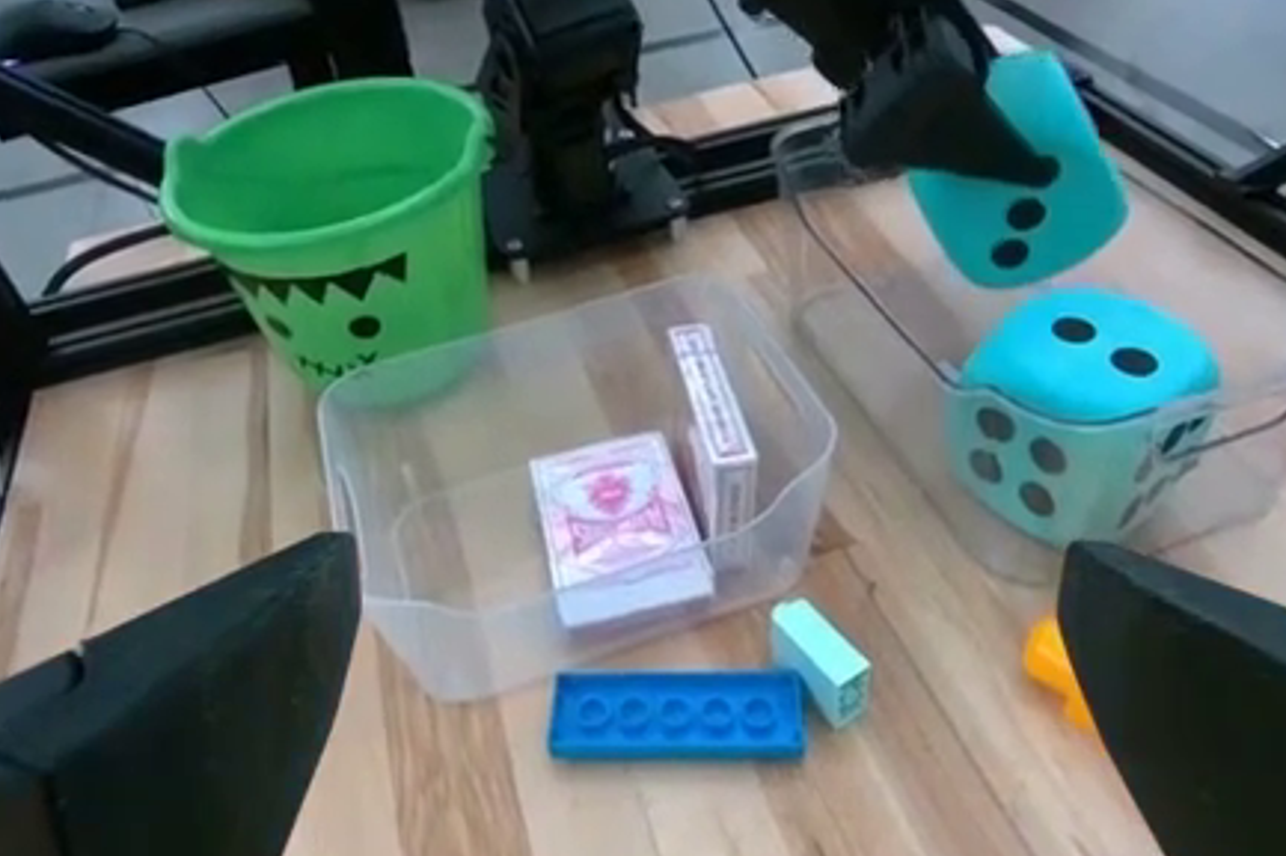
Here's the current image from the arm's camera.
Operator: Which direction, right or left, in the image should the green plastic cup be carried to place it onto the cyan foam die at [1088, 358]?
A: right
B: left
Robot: A: right
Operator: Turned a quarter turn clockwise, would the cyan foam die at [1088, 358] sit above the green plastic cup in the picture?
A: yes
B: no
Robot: B: no
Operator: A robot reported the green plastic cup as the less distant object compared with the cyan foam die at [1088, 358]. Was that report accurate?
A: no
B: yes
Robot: A: no
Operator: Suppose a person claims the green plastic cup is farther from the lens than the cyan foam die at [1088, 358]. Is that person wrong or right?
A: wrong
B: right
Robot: B: right
